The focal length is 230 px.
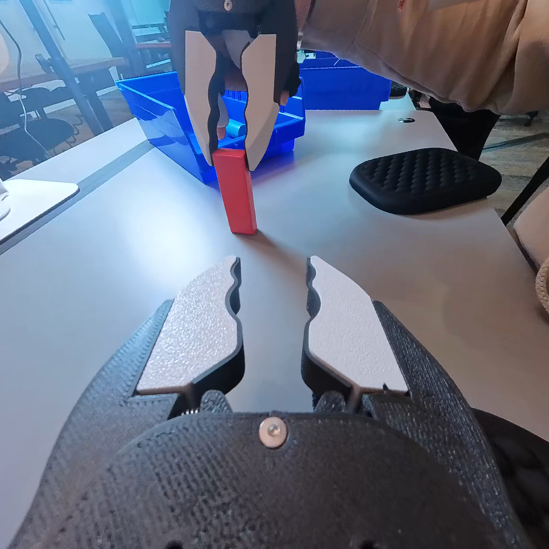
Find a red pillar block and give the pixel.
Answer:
(236,193)

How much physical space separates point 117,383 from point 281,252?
0.662 feet

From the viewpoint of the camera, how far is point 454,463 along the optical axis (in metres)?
0.05

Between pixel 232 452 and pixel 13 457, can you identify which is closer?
pixel 232 452

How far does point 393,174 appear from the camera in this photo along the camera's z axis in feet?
1.02

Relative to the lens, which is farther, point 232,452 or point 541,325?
point 541,325

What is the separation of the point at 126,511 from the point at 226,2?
262 millimetres

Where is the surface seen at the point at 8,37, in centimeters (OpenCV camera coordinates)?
(-337.7, -301.8, 292.7)

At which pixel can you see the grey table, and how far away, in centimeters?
[119,237], 28.2 centimeters

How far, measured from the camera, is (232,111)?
0.52 m

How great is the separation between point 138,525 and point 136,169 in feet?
1.62

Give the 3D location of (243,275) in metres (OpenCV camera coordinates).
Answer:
(-0.031, 0.001, 0.232)

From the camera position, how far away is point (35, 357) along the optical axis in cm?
18.4

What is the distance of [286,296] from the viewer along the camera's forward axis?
212 mm

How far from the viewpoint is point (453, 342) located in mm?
175

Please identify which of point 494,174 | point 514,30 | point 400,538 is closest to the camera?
point 400,538

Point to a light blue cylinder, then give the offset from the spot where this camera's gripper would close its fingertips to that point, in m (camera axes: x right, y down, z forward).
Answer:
(236, 129), offset (-0.074, -0.273, 0.303)

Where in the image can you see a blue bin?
(166,119)

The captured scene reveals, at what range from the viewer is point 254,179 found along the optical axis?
0.37 m

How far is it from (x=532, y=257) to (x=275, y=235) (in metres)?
0.25

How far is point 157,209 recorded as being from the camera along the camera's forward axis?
321 millimetres
